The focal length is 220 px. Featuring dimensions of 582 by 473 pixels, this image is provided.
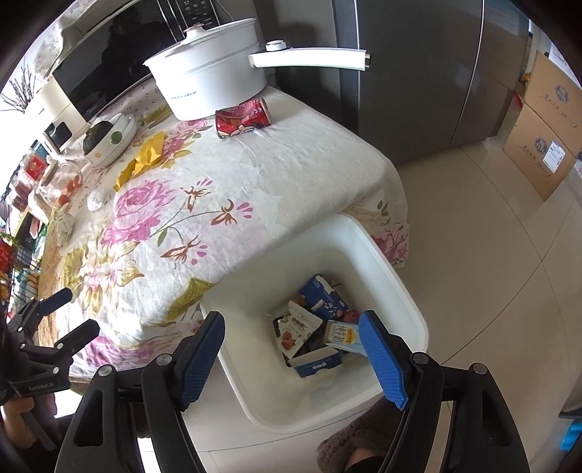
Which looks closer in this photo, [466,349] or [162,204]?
[162,204]

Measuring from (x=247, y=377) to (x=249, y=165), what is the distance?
0.895 feet

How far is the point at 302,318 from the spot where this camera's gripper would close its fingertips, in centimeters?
30.6

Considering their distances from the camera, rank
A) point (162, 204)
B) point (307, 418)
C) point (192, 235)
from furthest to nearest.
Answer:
point (162, 204) > point (192, 235) > point (307, 418)

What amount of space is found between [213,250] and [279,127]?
8.59 inches

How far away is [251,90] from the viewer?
0.342 m

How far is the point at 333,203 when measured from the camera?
0.764 ft

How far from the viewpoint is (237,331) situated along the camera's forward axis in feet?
1.016

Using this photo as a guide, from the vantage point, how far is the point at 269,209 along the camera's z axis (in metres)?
0.238

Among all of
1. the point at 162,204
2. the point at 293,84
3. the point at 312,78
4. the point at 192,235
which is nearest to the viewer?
the point at 192,235

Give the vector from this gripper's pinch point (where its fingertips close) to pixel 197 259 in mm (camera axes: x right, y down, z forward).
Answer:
(-103, -33, 96)

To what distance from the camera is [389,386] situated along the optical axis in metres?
0.069

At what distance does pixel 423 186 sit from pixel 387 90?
0.335 m

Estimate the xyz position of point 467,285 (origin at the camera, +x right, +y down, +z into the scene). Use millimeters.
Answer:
(453, 76, 445)

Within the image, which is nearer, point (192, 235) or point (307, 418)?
point (307, 418)

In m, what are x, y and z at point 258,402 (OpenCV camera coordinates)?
(-0.040, 0.173, 0.223)

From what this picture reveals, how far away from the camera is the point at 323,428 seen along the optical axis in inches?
15.24

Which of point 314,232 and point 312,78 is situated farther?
point 312,78

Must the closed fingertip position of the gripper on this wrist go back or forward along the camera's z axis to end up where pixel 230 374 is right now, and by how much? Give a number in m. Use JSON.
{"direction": "forward", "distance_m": 0.091}

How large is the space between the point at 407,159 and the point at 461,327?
487 mm

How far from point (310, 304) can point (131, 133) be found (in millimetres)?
596

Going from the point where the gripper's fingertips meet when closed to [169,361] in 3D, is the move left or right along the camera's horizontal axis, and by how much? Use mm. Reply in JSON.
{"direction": "left", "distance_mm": 47}

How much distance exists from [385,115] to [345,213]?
12.49 inches

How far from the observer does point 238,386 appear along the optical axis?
0.703 ft

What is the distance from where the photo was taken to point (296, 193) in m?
0.241

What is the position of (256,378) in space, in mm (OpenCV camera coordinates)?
(-49, 168, 272)

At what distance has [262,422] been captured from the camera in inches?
7.63
